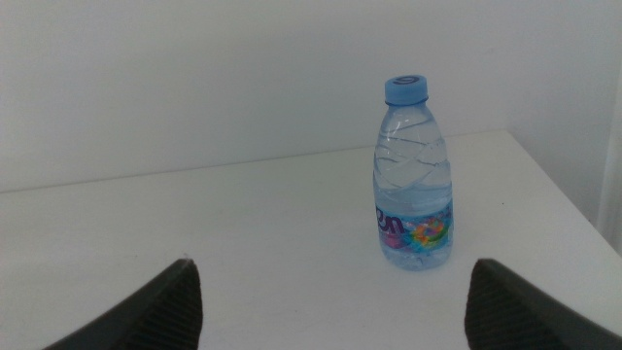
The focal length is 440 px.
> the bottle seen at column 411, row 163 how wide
approximately 2.3 in
